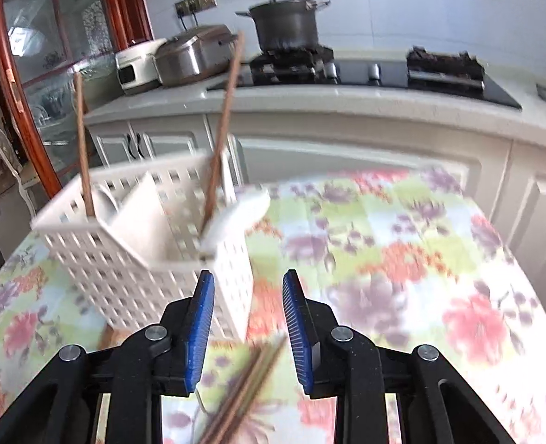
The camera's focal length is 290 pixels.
depth at the point at (50, 345): 0.24 m
depth of the point at (105, 87): 1.26 m
the point at (142, 144) depth (from camera): 0.94 m
greater camera distance (the point at (273, 186), the point at (284, 58)): the point at (284, 58)
depth at the point at (131, 51): 0.96 m
3D dist the point at (273, 186) to the point at (105, 87): 1.40 m
the point at (102, 195) depth: 0.23 m
